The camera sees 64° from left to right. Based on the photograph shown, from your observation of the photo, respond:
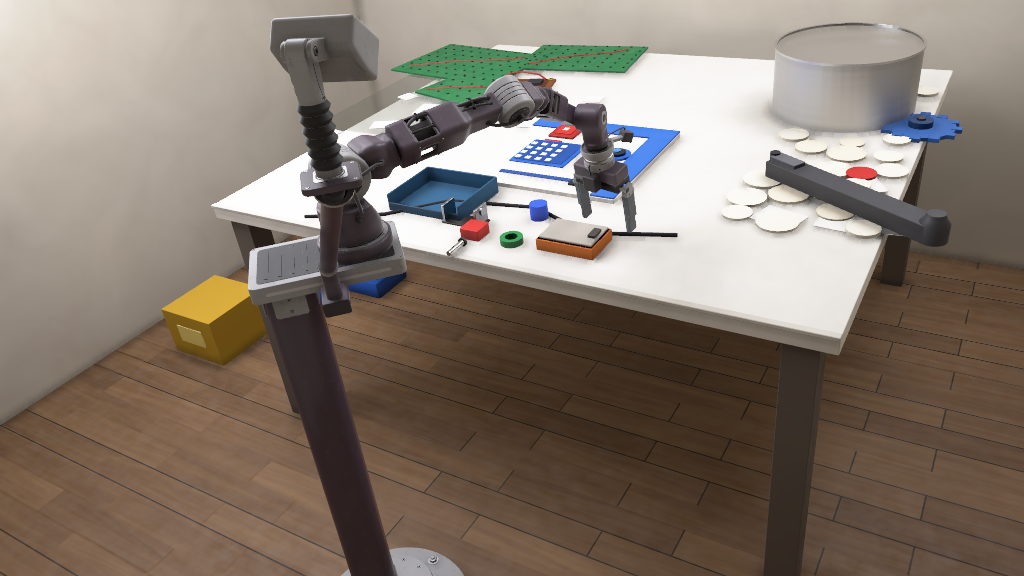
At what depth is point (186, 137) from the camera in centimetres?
312.9

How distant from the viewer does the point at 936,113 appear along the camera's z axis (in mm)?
2272

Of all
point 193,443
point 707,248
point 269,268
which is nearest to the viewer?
point 269,268

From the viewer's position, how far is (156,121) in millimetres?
3006

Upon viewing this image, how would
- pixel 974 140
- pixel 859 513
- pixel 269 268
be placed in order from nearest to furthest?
pixel 269 268 < pixel 859 513 < pixel 974 140

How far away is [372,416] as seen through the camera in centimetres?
255.9

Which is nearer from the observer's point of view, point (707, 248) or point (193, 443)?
point (707, 248)

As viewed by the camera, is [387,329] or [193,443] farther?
[387,329]

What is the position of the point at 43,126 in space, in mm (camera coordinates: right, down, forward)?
(-1521, -524, 2659)

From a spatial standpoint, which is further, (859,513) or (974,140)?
(974,140)

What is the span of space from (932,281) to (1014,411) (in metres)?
0.684

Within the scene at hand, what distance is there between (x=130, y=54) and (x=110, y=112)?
0.713ft

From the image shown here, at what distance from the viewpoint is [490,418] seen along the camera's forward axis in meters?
2.491

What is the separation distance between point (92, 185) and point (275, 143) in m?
0.847

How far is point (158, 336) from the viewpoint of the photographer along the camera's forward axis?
3.094 m

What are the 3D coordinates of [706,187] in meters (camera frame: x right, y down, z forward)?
(0.476, -0.246, 2.004)

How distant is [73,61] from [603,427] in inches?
82.30

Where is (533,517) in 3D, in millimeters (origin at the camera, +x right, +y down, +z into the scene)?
(56, 600, 2140)

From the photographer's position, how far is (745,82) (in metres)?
2.603

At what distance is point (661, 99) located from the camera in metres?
2.555

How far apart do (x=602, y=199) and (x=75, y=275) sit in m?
1.949

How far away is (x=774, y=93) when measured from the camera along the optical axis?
2329 mm

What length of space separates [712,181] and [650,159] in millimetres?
187
